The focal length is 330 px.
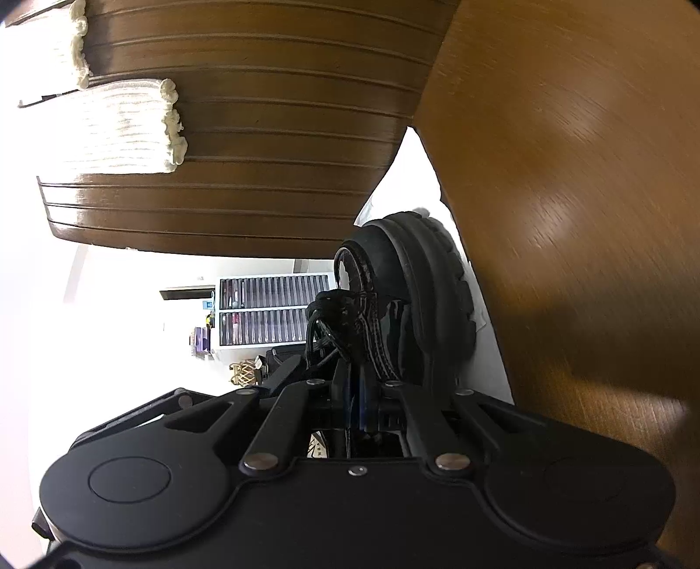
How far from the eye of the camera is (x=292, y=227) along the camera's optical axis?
1.169 ft

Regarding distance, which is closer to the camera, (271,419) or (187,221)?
(271,419)

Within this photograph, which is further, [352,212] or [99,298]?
[99,298]

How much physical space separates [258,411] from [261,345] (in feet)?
7.277

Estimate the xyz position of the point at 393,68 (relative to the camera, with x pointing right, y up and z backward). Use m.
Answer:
(0.035, 0.204, -0.239)

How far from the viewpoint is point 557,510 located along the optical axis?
0.038 m

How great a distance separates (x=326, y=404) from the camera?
97 mm

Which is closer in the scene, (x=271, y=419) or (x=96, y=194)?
(x=271, y=419)

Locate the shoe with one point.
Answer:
(420,280)

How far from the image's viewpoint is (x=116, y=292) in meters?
2.449

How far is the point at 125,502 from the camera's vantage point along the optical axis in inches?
1.47

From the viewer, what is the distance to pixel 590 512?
0.115ft

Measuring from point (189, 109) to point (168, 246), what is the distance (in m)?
0.181

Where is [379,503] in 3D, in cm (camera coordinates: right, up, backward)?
(0.4, -3.5, -4.7)

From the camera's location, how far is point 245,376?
7.398 feet

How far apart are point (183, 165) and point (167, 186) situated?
0.036m

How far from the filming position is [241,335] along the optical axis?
2.249 metres

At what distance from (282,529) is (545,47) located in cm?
23.0
